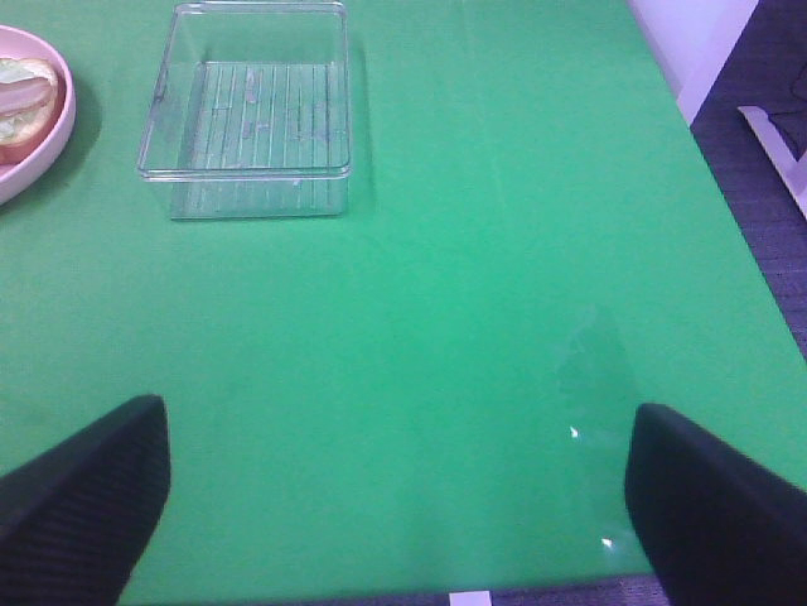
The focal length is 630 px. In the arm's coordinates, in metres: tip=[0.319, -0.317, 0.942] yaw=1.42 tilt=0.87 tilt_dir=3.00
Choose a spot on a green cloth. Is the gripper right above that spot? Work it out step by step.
Green cloth: at (401, 381)
Going straight down, the gripper lands at: (393, 559)
Error right in the image ≈ 0.005 m
Error up in the image ≈ 0.095 m
Image right, in the arm's axes = (cos(yaw), sin(yaw)) = (cos(1.42), sin(1.42)) = (0.150, 0.989)
Image up, in the arm's axes = (-sin(yaw), cos(yaw)) = (-0.989, 0.150)
Move = error right · image right + error up · image up = 0.005 · (0.150, 0.989) + 0.095 · (-0.989, 0.150) = (-0.093, 0.019) m
Target = tip + move = (0.319, -0.317) + (-0.093, 0.019) = (0.226, -0.298) m
Distance to move = √((-0.093)² + 0.019²) = 0.095 m
Lined up (within 0.02 m)? 0.095 ≥ 0.02, so no
